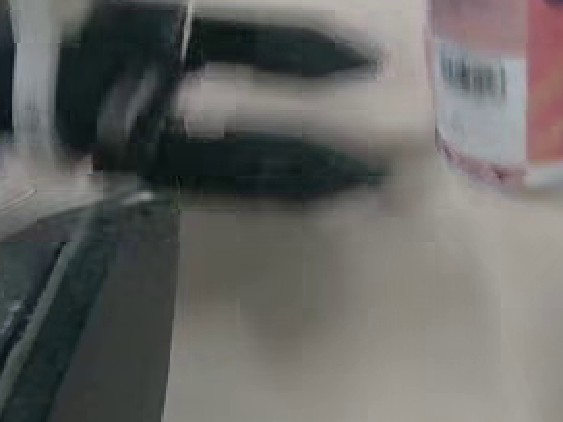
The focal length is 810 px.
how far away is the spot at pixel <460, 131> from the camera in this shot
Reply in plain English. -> The camera is separated from the spot at pixel <460, 131> by 303 millimetres.
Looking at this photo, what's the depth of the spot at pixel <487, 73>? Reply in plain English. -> The range from the camera to the spot at pixel <487, 73> is 279 millimetres.
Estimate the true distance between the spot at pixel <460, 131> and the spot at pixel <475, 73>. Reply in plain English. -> The vector from the spot at pixel <460, 131> to the spot at pixel <475, 73> has a length of 28 millimetres.
